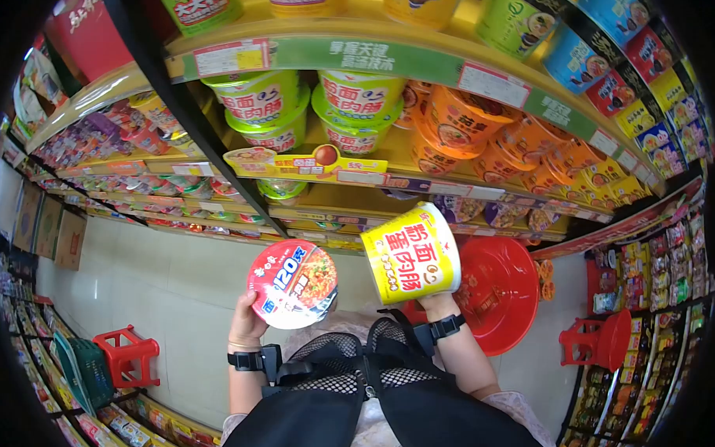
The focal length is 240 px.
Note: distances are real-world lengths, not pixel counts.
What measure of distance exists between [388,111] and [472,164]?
0.732 ft

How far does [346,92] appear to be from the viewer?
0.871 ft

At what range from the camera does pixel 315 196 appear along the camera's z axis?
0.681 m

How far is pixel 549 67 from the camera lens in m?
0.185

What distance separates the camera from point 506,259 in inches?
39.85

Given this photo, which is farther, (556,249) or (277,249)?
(556,249)

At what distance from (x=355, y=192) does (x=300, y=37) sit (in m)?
0.504

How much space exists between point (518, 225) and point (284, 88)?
2.712ft

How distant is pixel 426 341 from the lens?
392 millimetres

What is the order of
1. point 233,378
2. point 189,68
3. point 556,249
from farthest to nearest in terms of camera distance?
point 556,249 → point 233,378 → point 189,68

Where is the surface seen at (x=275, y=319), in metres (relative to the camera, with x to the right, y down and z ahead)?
(-0.122, 0.143, 0.325)

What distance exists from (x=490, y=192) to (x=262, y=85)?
1.539 feet

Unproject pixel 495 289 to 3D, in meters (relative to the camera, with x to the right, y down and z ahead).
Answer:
(0.650, 0.314, 0.978)

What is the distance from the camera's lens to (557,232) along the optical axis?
2.475 feet

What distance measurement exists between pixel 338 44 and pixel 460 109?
0.532ft

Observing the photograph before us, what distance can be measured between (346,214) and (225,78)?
20.30 inches

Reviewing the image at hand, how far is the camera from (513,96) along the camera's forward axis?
0.667 ft

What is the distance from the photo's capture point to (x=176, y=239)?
53.64 inches

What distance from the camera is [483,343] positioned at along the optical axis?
0.850 meters

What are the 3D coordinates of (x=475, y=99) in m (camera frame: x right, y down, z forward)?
(0.145, -0.151, 0.240)

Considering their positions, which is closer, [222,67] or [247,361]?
[222,67]

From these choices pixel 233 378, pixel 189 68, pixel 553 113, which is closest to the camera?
pixel 189 68

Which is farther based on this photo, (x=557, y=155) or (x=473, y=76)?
(x=557, y=155)
